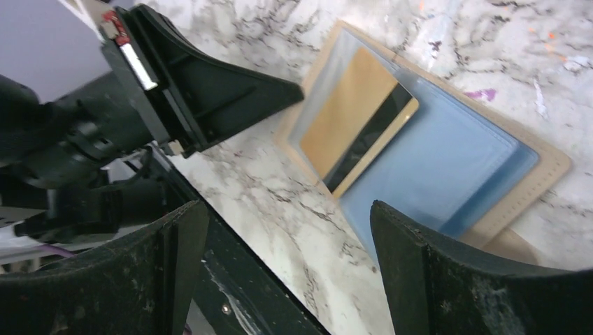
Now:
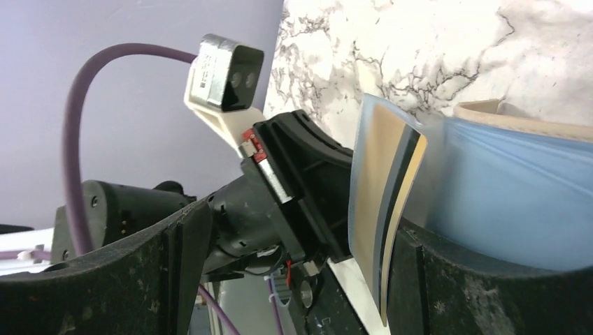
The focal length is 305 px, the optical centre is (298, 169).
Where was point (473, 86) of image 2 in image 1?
[300, 6]
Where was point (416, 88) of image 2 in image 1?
[261, 18]
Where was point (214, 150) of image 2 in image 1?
hidden
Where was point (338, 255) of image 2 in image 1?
[202, 142]
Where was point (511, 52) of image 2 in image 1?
out of view
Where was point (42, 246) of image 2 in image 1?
out of view
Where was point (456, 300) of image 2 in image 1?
on the gripper
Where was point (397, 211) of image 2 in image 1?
moved
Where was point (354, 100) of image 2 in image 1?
[214, 41]
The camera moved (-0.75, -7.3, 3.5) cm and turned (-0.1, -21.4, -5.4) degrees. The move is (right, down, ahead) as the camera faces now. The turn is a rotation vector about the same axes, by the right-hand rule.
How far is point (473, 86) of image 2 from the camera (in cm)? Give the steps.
Match in image 1: (300, 6)
Lens distortion: small
Corrected for the turn = (300, 6) rotated by (0.1, 21.4, 5.4) degrees = (437, -2)
Shift in y = -2 - 86 = -88 px
Pixels from centre = -2 - 169 = -171 px
Depth = (focal length * move down - pixels from centre * move ahead) / shift = (305 * (-7.3) - (-171) * 3.5) / (-88) = (-2226.5 - (-598.5)) / (-88) = -1628 / (-88) = 18.5 cm
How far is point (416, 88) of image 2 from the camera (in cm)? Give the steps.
Match in image 1: (261, 18)
Lens distortion: small
Corrected for the turn = (261, 18) rotated by (0.1, 21.4, 5.4) degrees = (392, 15)
Shift in y = 15 - 88 = -73 px
Pixels from centre = 15 - 169 = -154 px
Depth = (focal length * move down - pixels from centre * move ahead) / shift = (305 * (-7.3) - (-154) * 3.5) / (-73) = (-2226.5 - (-539)) / (-73) = -1687.5 / (-73) = 23.1 cm
